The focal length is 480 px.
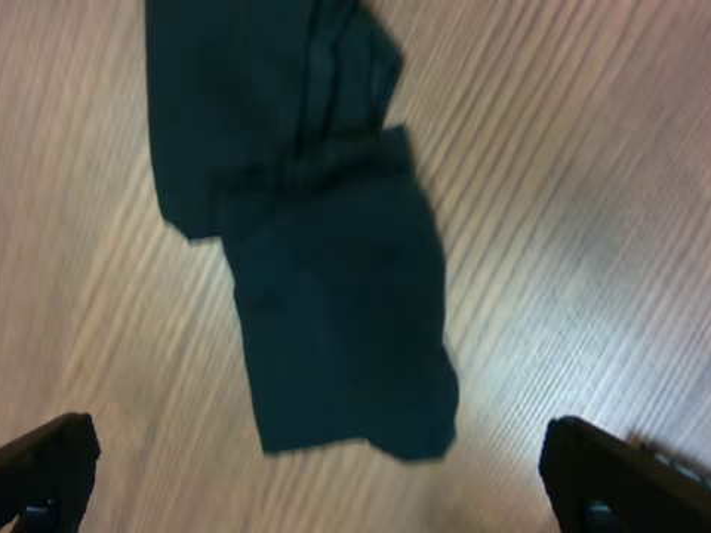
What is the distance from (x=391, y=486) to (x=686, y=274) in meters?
0.227

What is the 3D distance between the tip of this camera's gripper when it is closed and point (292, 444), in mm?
249

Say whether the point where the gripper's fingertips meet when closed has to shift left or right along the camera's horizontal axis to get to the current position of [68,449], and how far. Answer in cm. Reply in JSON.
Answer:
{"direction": "left", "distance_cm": 4.4}

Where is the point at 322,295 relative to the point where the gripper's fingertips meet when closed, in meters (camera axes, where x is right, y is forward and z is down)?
(-0.014, 0.209, -0.016)

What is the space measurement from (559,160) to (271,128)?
0.170 meters

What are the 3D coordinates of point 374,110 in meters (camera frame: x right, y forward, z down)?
(0.010, 0.285, -0.092)

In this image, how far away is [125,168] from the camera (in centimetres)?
29.3

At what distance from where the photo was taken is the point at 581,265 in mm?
300

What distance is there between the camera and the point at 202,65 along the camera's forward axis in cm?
27.4

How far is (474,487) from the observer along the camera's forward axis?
32.9cm

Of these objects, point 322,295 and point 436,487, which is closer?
point 322,295

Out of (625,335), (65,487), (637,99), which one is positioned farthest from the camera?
(625,335)

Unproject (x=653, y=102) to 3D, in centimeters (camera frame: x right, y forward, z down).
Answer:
(16.8, 28.3, -9.3)

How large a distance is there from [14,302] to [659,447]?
0.438 metres

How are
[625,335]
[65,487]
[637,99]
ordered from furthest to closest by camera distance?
[625,335], [637,99], [65,487]

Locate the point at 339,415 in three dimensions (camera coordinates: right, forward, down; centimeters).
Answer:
(-1.1, 32.0, 9.9)

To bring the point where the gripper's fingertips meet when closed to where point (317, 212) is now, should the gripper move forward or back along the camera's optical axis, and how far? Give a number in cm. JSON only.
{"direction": "forward", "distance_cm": 19.8}

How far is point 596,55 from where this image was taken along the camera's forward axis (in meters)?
0.278

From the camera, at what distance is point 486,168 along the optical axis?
0.290 metres

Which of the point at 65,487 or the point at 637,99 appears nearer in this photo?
the point at 65,487

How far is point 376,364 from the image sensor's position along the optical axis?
313 millimetres

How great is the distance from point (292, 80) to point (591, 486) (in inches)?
10.05

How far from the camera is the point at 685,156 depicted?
0.288 meters

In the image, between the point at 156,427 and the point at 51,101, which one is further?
the point at 156,427

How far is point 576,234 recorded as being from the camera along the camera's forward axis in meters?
0.297

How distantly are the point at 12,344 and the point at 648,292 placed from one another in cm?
41.8

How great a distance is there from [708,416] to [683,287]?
86mm
